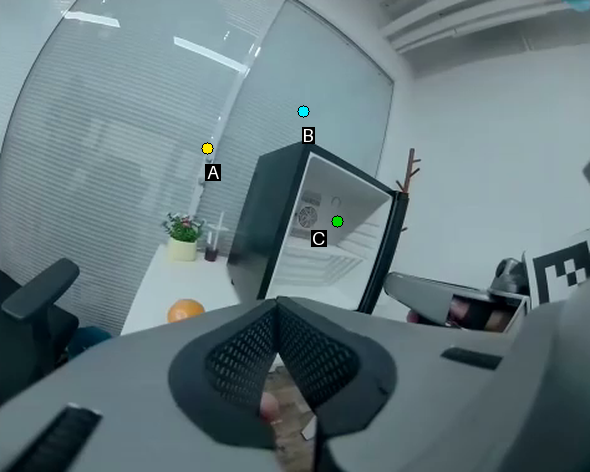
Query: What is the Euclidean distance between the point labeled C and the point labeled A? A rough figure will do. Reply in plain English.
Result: In the real scene, the point labeled C and the point labeled A are separated by 66 cm, point to point.
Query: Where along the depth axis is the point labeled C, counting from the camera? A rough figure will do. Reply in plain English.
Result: The point labeled C is at a depth of 79 cm.
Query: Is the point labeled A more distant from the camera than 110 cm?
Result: no
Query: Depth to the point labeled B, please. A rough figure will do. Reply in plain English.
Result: The depth of the point labeled B is 88 cm.
